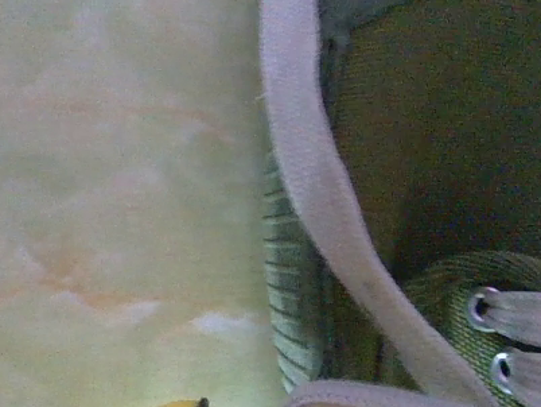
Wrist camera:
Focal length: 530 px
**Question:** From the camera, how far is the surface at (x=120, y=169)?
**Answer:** Approx. 0.108 meters

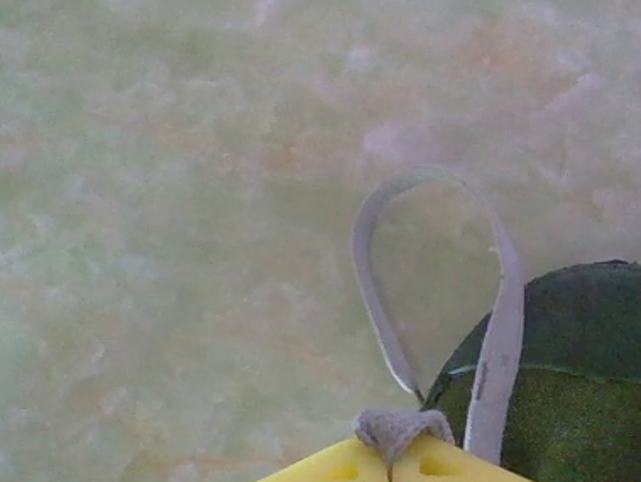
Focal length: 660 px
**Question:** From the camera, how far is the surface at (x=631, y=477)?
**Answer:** Approx. 0.167 meters

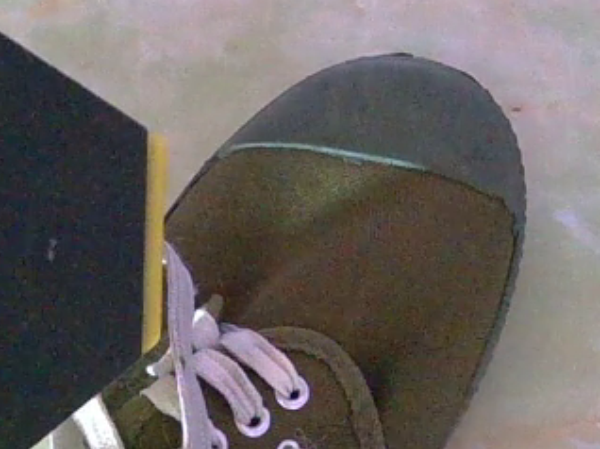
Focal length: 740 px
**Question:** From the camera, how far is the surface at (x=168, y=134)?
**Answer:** Approx. 0.265 meters

